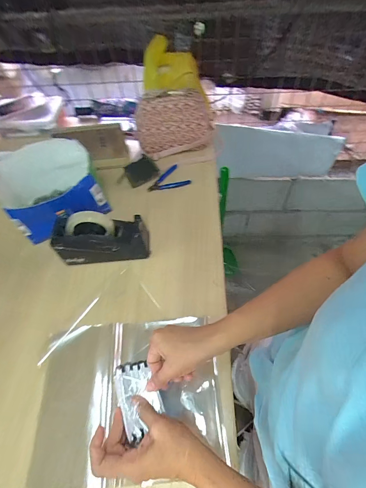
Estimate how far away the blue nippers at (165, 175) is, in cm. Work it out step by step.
Edge pixels: (148, 190), (177, 166)
True span ≈ 11.0 cm
Apparent span = √((177 − 148)² + (190 − 166)²) = 38 px
Focal length ≈ 260 px
Depth = focal length × true span / apparent span = 260 × 11.0 / 38 = 75.3 cm
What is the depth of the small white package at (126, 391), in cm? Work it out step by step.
Edge pixels: (118, 365), (138, 444)
True span ≈ 11.2 cm
Apparent span = √((138 − 118)² + (444 − 365)²) = 81 px
Depth = focal length × true span / apparent span = 260 × 11.2 / 81 = 36.0 cm
